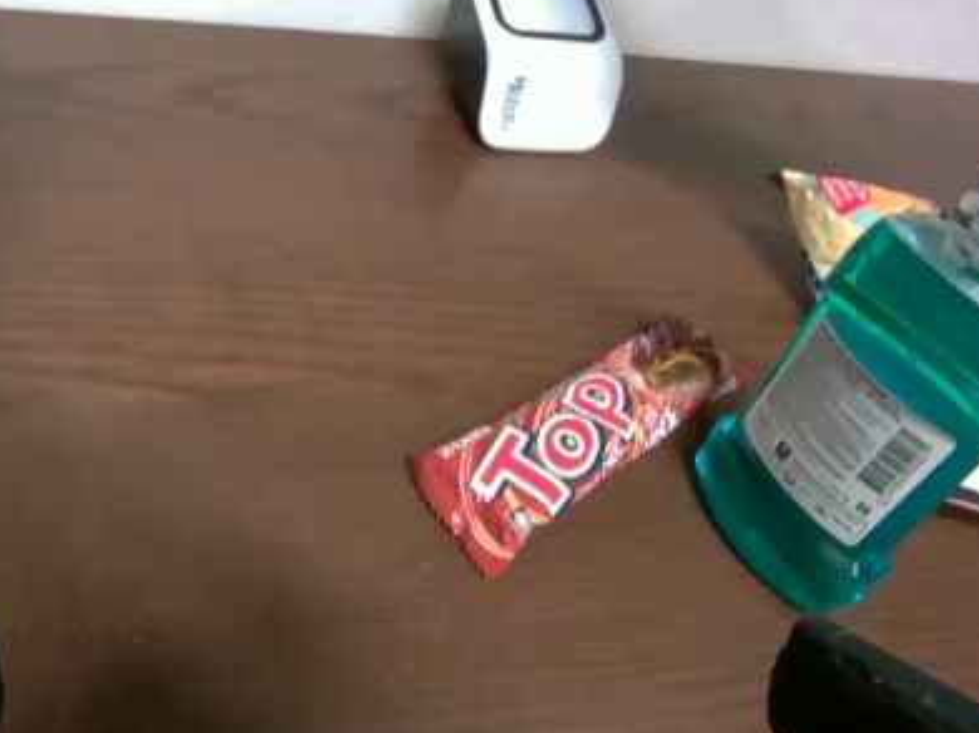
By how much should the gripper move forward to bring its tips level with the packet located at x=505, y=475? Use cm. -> The packet located at x=505, y=475: 17.9 cm.
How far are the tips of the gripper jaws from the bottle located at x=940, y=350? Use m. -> It's 0.217 m.
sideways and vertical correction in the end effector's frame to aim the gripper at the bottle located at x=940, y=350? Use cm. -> Move 16.2 cm right and 2.5 cm down.
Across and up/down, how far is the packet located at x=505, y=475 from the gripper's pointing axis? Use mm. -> It's 46 mm right and 92 mm down in the gripper's frame.
